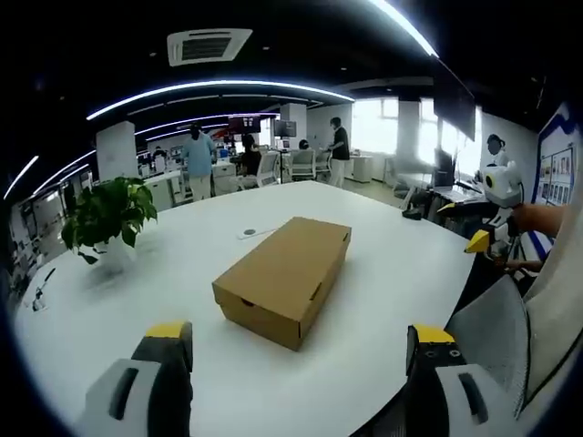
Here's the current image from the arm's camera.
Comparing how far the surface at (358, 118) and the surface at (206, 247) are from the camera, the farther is the surface at (358, 118).
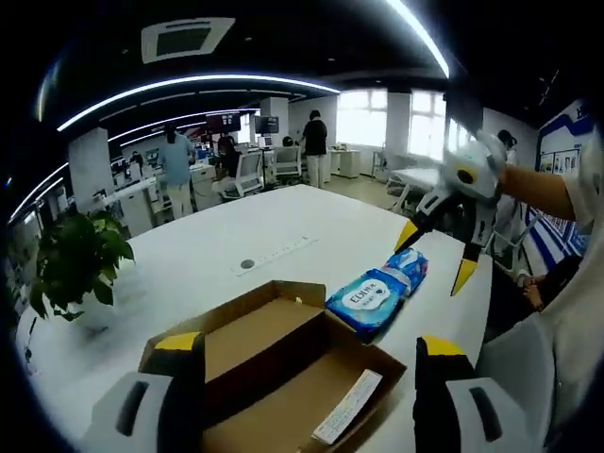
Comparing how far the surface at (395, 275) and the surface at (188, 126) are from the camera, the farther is the surface at (188, 126).
